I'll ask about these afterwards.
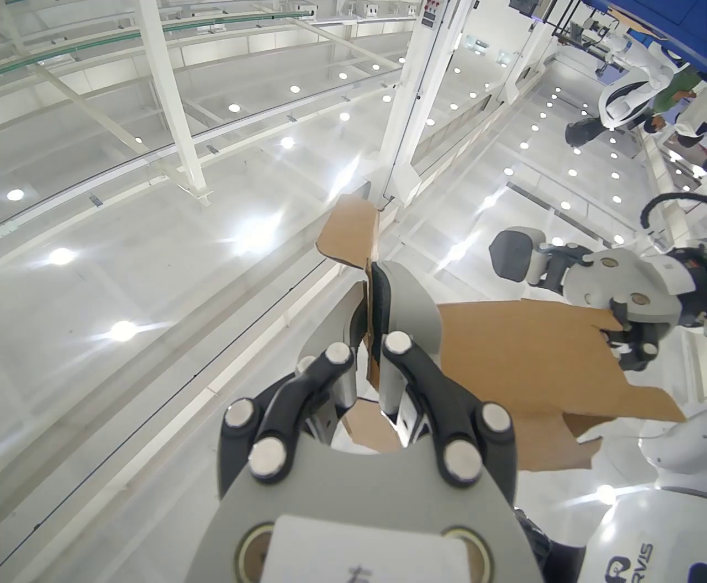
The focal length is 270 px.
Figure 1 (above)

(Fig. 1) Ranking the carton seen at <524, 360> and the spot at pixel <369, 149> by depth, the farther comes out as the spot at pixel <369, 149>.
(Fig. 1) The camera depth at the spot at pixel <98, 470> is 2.92 m.
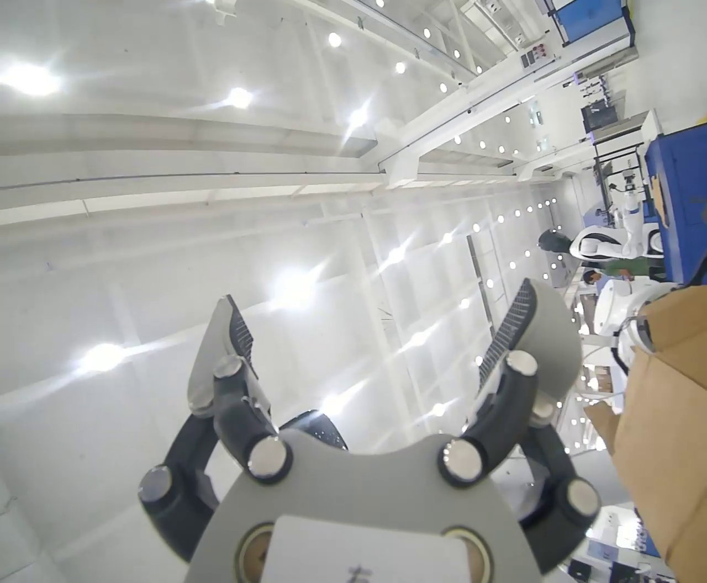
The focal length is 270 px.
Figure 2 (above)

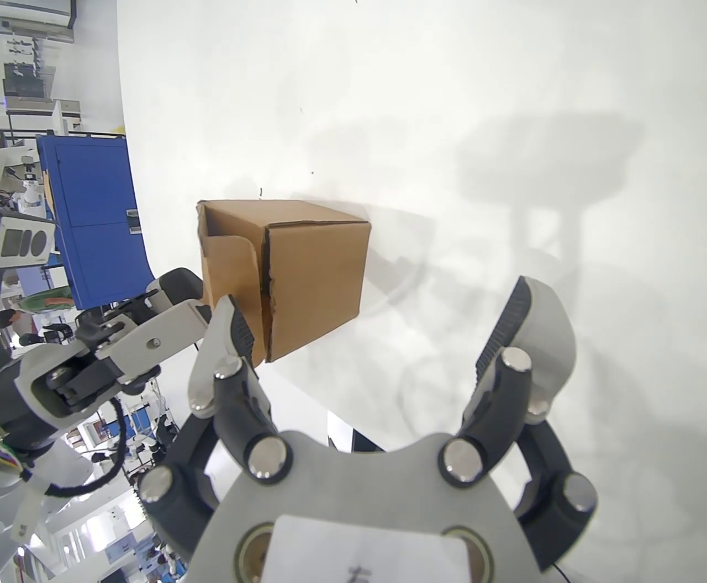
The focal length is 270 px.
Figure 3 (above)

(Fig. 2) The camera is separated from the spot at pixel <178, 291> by 3.21 m.
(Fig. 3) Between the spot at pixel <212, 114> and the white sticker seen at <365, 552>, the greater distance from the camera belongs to the spot at pixel <212, 114>.
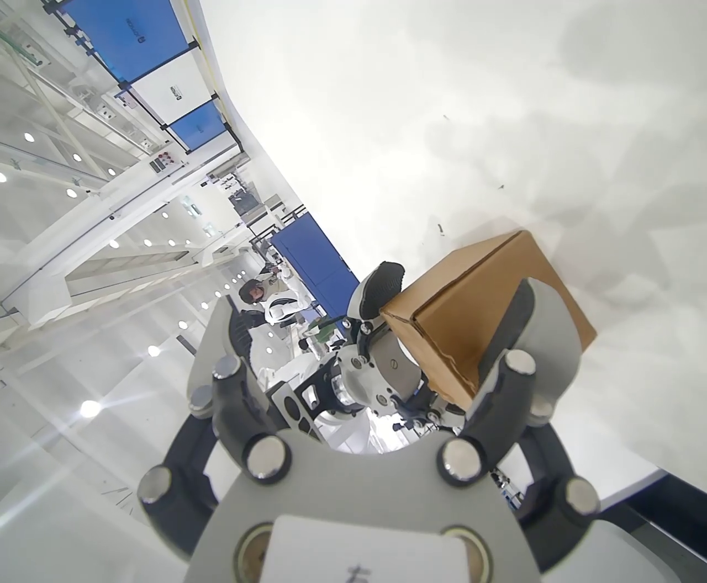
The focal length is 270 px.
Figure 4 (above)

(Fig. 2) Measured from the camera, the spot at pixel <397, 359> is 4.52 m away.
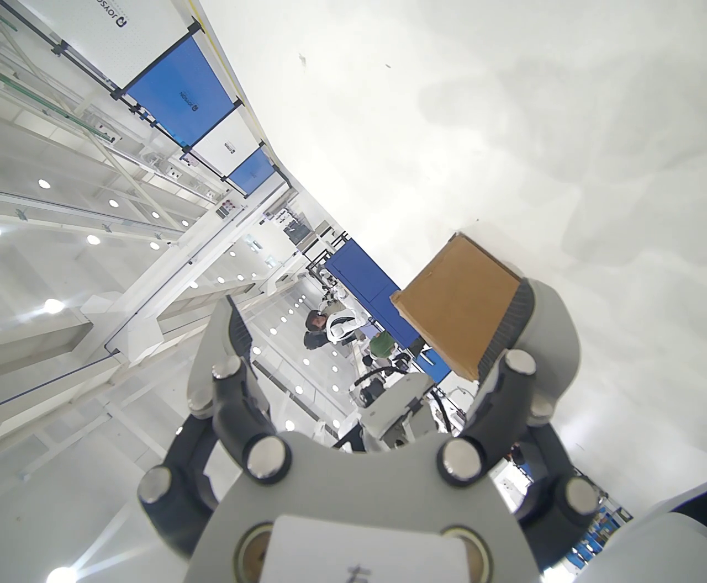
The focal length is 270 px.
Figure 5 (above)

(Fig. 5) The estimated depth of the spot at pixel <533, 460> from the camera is 0.08 m.
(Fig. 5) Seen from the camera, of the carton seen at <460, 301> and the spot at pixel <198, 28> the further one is the spot at pixel <198, 28>.
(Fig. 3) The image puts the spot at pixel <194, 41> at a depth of 0.28 m.
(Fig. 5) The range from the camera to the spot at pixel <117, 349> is 3.67 m.
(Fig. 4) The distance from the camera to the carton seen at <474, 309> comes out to 0.14 m.
